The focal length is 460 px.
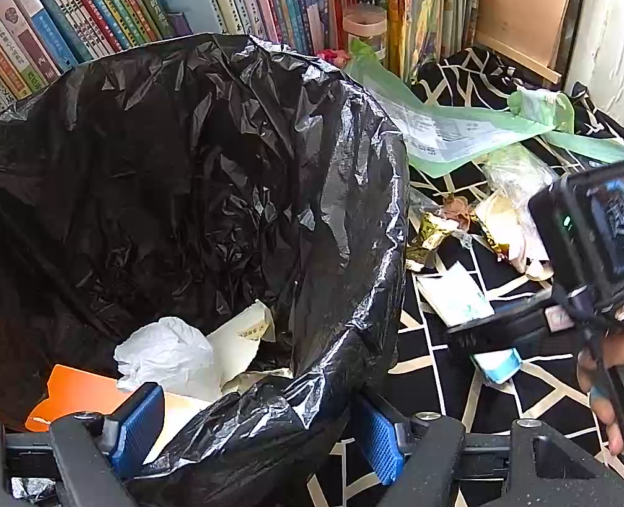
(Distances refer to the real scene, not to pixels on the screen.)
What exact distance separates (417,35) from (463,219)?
0.273m

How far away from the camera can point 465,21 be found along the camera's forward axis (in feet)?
2.039

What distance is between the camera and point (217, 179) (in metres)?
0.319

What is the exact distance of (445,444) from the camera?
0.274 feet

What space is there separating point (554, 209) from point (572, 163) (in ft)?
1.404

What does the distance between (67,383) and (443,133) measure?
492 millimetres

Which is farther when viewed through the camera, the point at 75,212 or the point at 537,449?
the point at 75,212

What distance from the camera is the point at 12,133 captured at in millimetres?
236

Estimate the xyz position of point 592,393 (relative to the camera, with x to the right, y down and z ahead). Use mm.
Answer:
(169, 78, 228)

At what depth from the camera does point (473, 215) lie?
0.462 metres

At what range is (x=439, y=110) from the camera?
1.947 ft

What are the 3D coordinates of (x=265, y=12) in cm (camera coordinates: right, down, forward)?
(-4.1, -24.4, 42.0)

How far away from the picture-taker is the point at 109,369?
0.297m

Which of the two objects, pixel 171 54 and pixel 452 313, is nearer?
pixel 171 54

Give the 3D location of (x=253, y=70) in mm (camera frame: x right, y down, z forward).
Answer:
(-33, -111, 263)

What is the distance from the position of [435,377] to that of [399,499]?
0.307 m

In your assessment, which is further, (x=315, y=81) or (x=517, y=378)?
(x=517, y=378)

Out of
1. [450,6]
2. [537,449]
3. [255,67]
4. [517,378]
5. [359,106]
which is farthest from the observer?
[450,6]

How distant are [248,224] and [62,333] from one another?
0.502ft

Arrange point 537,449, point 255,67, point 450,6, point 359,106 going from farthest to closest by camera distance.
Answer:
point 450,6
point 255,67
point 359,106
point 537,449

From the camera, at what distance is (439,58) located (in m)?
0.625

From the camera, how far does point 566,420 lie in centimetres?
31.9

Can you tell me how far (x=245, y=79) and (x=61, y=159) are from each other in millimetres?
132
